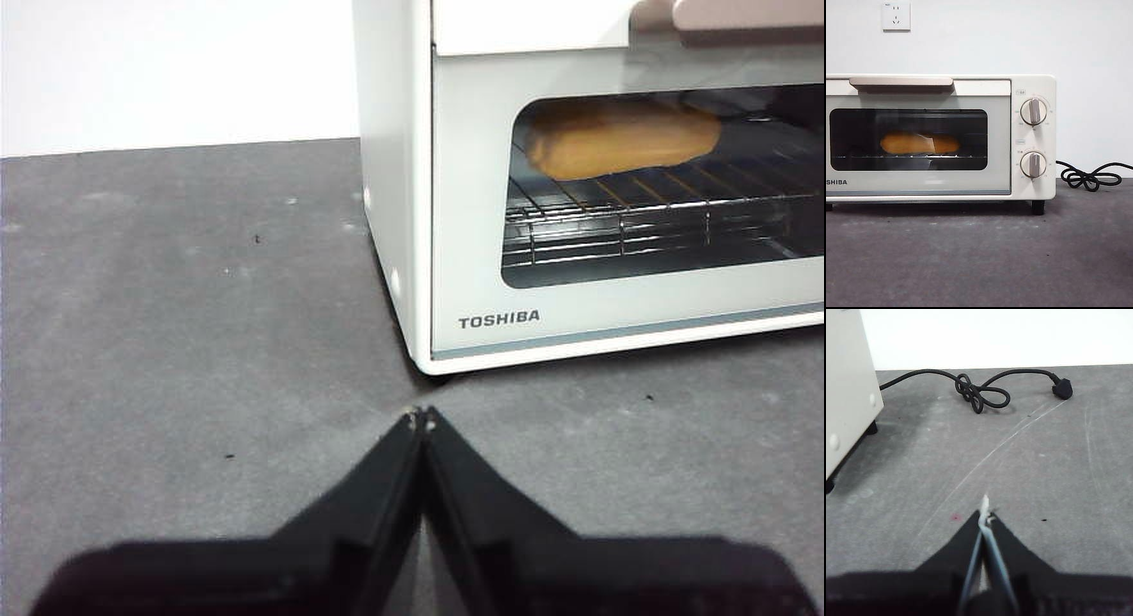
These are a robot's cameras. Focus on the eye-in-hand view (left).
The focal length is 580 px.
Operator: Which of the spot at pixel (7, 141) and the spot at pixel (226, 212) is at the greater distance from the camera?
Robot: the spot at pixel (7, 141)
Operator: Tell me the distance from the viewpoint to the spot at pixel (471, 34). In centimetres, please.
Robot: 20.4 cm
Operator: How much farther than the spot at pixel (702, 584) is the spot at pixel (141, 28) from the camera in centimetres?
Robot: 56.8 cm
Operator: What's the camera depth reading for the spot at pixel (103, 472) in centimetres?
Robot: 26.9 cm
